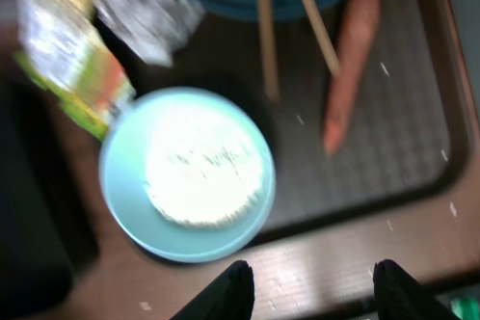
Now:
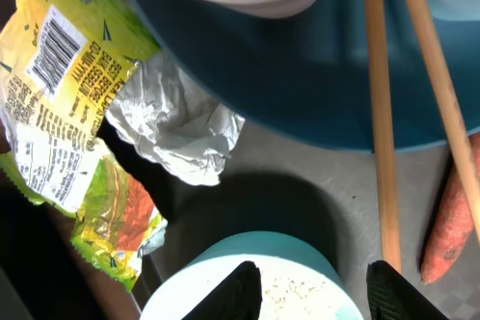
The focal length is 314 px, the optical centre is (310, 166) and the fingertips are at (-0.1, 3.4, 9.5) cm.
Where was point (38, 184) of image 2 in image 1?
[43, 66]
